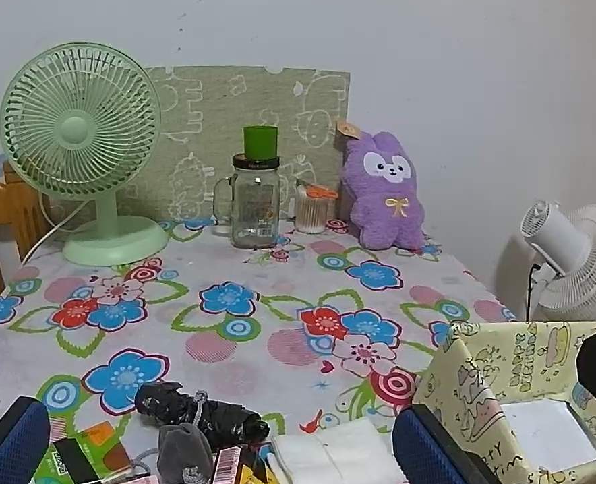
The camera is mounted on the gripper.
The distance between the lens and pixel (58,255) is 23 inches.
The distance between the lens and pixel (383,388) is 15 inches.
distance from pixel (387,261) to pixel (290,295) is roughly 8 inches
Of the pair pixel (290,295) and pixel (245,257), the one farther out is pixel (245,257).
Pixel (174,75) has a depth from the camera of 26 inches.
